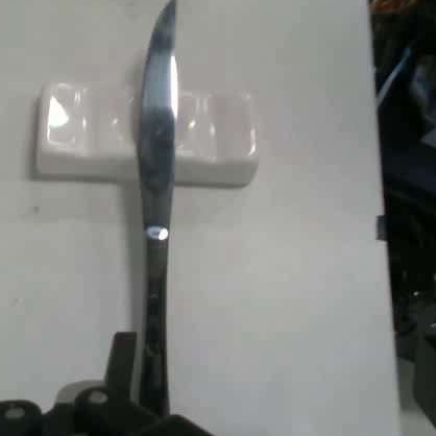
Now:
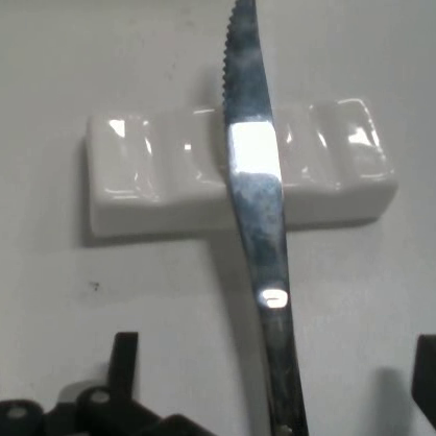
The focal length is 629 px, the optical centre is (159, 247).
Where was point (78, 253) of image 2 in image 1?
[25, 184]
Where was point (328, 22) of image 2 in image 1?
[238, 28]
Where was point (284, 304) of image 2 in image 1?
[165, 237]
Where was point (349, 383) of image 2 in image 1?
[204, 296]
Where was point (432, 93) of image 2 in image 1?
[304, 95]
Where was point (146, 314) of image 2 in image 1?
[69, 234]
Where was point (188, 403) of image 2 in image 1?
[91, 297]
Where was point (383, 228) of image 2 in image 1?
[248, 193]
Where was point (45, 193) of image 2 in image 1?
[4, 135]
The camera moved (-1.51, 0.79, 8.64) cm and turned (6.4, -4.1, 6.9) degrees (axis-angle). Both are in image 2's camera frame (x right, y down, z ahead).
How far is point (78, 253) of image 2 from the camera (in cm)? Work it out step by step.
Same point in image 1: (25, 184)
Lens distortion: small
Without the rotation = (25, 184) rotated by (-6.4, 4.1, -6.9) degrees = (69, 268)
Parallax in y = 268 − 253 = 15 px
Pixels from centre = 268 − 247 = 21 px
Depth = (focal length × move down − pixels from centre × move ahead) / parallax = (629 × 0.79 − 21 × 8.64) / 15 = (496.91 − 181.44) / 15 = 315.47 / 15 = 21.0 cm
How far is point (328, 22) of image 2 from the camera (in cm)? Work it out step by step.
Same point in image 1: (238, 28)
Lens distortion: small
Without the rotation = (238, 28) rotated by (-6.4, 4.1, -6.9) degrees = (259, 92)
Parallax in y = 92 − 22 = 70 px
Pixels from centre = 92 − 247 = -155 px
Depth = (focal length × move down − pixels from centre × move ahead) / parallax = (629 × 0.79 − (-155) × 8.64) / 70 = (496.91 − (-1339.2)) / 70 = 1836.11 / 70 = 26.2 cm
